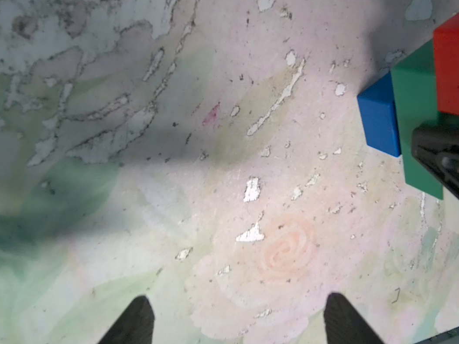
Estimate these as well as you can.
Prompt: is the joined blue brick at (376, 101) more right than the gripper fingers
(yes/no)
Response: yes

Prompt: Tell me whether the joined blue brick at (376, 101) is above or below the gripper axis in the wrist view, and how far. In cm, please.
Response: Approximately 3.6cm up.

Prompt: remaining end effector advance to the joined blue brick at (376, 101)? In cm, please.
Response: Approximately 7.0cm.

